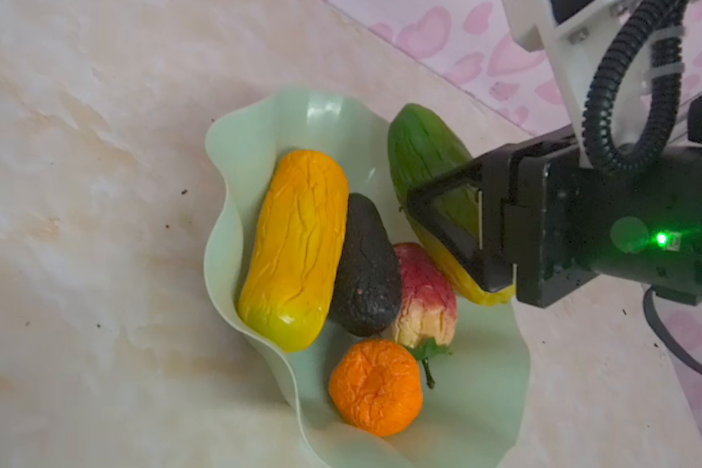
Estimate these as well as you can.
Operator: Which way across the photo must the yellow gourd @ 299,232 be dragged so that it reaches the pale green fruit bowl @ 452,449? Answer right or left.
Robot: right
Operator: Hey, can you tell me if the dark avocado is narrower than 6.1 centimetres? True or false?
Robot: true
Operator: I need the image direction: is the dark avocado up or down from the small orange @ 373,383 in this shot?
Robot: up
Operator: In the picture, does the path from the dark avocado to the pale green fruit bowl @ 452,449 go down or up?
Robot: down
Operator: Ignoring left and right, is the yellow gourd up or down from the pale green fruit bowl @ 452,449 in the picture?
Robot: up
